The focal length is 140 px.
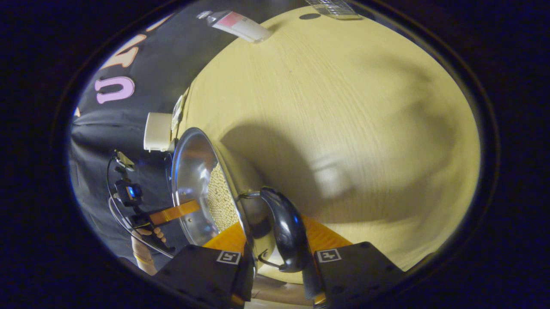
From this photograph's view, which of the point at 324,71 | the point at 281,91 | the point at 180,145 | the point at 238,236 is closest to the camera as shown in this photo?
the point at 238,236

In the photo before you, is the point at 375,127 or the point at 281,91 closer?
the point at 375,127

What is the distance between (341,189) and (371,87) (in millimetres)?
139

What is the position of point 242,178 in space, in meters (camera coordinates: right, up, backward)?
(-0.030, -0.021, -0.122)

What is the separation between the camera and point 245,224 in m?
0.095

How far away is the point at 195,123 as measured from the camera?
1.200 feet

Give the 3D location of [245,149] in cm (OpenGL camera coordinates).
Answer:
(-4.8, 1.5, -22.4)

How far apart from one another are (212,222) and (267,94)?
31.4 centimetres

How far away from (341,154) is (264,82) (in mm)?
178

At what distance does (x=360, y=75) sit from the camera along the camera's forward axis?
11.4cm

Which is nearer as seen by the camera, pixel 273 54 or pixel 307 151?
pixel 307 151

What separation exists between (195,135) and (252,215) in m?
0.165

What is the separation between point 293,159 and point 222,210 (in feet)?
0.579

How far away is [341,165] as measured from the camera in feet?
0.457

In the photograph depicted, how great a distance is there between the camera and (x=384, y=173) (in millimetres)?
110

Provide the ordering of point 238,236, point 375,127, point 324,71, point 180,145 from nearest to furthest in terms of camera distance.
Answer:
point 238,236 → point 375,127 → point 324,71 → point 180,145

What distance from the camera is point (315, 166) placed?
0.517ft

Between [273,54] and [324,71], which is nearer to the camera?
[324,71]

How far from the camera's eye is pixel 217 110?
284mm

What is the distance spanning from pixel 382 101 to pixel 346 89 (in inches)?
1.80

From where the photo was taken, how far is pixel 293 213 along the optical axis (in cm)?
8.6

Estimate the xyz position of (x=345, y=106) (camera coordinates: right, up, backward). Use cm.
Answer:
(7.9, 6.6, -13.2)

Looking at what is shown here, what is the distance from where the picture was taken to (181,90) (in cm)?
48.6
